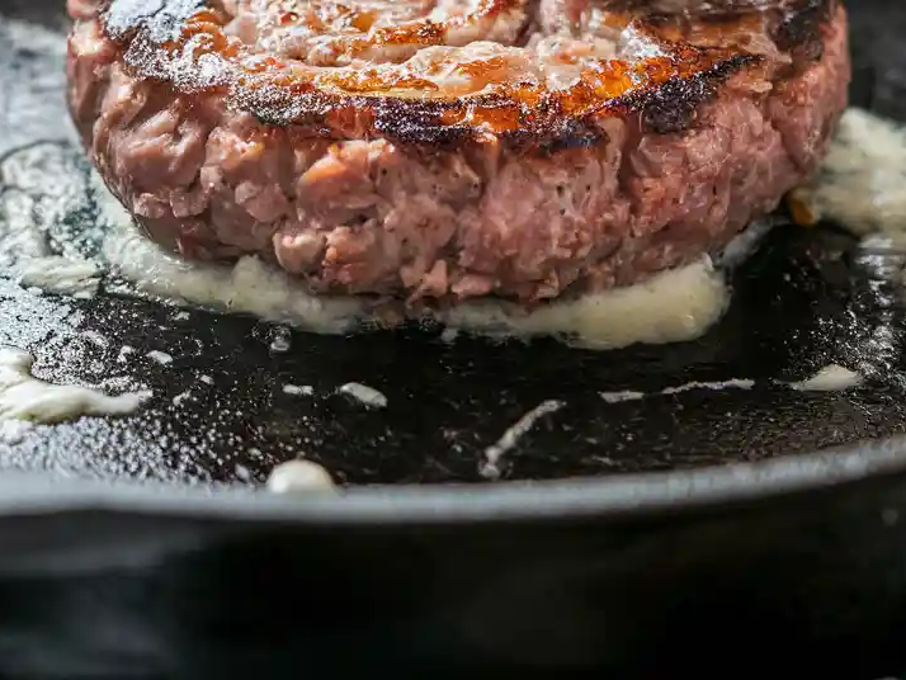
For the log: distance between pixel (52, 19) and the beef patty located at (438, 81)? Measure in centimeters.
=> ~11.4 cm
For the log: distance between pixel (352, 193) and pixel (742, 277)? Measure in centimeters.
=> ~6.6 cm
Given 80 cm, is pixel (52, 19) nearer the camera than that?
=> Yes
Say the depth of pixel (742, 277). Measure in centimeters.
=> ~40.7 cm
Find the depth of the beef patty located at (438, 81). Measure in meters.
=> ~0.382 m
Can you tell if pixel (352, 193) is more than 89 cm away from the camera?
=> No
